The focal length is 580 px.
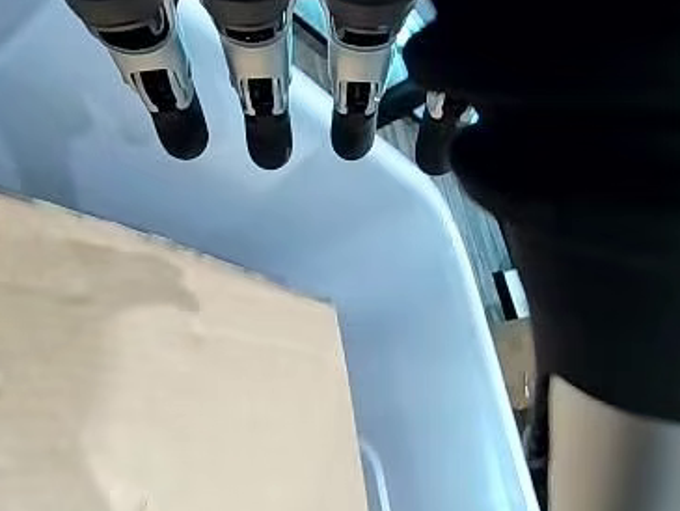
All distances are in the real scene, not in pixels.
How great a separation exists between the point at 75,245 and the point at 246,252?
0.362 ft

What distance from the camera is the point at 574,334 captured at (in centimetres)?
6.4

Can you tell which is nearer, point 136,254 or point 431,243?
point 136,254

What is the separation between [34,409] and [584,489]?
0.583 feet

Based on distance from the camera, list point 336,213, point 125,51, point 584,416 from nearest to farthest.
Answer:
point 584,416, point 125,51, point 336,213

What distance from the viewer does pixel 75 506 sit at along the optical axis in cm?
18.6

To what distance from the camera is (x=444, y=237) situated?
0.356 meters

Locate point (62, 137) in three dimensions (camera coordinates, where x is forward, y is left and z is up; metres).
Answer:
(0.216, 0.104, 0.044)

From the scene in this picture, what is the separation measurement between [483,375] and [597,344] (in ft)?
0.974

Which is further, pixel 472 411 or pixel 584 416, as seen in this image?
pixel 472 411

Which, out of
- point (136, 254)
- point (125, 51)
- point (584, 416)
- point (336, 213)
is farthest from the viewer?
point (336, 213)

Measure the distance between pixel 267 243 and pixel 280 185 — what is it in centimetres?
4.8

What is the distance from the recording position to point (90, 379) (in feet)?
0.682

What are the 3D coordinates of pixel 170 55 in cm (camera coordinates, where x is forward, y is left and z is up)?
(13.1, 3.8, 4.5)

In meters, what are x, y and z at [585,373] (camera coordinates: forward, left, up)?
(0.064, -0.026, -0.013)

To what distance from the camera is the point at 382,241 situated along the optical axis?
0.349m

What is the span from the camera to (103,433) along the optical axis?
0.204 meters

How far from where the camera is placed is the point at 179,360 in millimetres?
245

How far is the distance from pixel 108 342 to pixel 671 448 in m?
0.201

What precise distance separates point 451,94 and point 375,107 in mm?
105

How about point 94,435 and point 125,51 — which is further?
point 94,435

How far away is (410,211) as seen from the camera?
33.6 cm

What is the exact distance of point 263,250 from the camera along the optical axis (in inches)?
12.81
